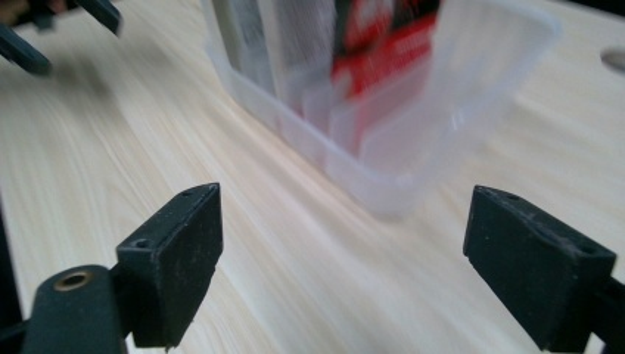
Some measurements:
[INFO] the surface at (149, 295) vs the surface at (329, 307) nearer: The surface at (149, 295)
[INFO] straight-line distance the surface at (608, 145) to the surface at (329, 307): 9.8 inches
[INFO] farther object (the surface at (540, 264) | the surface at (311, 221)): The surface at (311, 221)
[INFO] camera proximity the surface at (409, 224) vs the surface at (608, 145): The surface at (409, 224)
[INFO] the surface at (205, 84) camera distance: 12.8 inches
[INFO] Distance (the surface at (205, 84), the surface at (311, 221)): 7.7 inches
